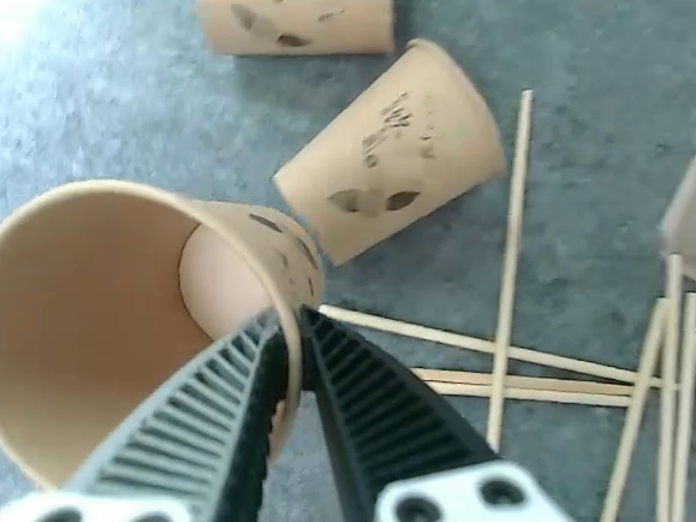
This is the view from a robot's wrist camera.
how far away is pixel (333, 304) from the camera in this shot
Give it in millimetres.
289 mm

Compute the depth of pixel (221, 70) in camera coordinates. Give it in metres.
0.298 m

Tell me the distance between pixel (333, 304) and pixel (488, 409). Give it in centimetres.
9.5 cm

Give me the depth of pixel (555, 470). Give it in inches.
11.3 in

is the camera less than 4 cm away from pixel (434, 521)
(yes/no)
no

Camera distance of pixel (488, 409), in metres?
0.283 m

